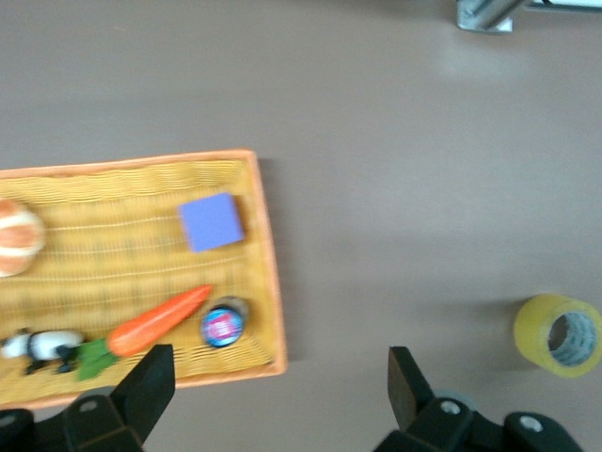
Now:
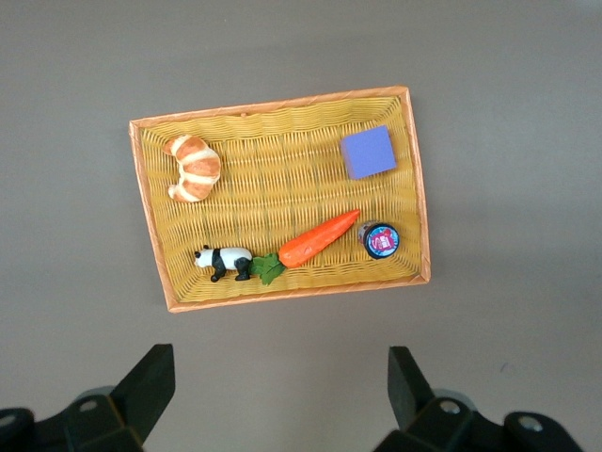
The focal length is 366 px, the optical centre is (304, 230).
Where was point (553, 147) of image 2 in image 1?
[426, 215]
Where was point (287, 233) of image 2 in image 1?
[128, 311]
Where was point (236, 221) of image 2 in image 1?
[65, 298]
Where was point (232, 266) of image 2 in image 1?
[51, 356]
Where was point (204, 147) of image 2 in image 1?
[15, 212]
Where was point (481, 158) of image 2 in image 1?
[350, 226]
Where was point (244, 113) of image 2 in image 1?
[59, 175]
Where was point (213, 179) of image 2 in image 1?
[26, 250]
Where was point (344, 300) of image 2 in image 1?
[199, 390]
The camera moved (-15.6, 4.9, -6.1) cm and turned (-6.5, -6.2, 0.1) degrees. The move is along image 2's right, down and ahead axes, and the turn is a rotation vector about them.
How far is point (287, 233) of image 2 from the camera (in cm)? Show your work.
Match in image 1: (128, 311)
Lens distortion: small
Without the rotation = (128, 311) rotated by (6.5, 6.2, -0.1) degrees = (177, 266)
Disparity in x = 177 − 287 = -110 px
Pixels from centre = 177 − 304 = -127 px
Depth = (focal length × move right − pixels from centre × move ahead) / disparity = (366 × (-15.6) − (-127) × (-6.1)) / (-110) = (-5709.6 − 774.7) / (-110) = -6484.3 / (-110) = 58.9 cm
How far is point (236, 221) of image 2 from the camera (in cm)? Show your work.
Match in image 1: (65, 298)
Lens distortion: small
Without the rotation = (65, 298) rotated by (6.5, 6.2, -0.1) degrees = (121, 253)
Disparity in x = 121 − 236 = -115 px
Pixels from centre = 121 − 304 = -183 px
Depth = (focal length × move right − pixels from centre × move ahead) / disparity = (366 × (-15.6) − (-183) × (-6.1)) / (-115) = (-5709.6 − 1116.3) / (-115) = -6825.9 / (-115) = 59.4 cm
